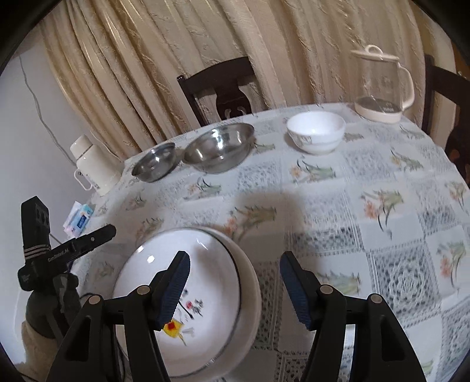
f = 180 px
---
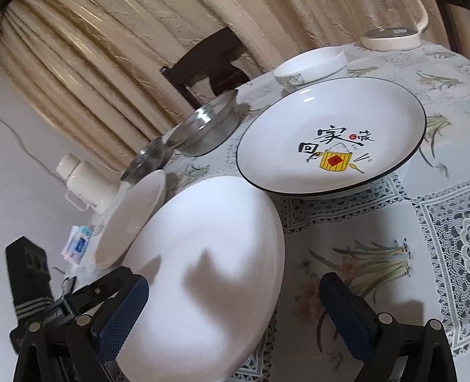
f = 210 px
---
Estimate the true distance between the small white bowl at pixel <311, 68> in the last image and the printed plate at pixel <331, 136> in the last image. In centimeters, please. 10.1
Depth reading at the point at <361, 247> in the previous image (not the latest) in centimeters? 17.3
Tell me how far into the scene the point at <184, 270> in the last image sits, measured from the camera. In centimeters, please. 18.1
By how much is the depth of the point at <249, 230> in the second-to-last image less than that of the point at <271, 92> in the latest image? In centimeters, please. 13.5
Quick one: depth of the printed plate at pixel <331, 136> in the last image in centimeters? 18.0
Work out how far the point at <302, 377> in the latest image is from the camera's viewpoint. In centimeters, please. 7.4
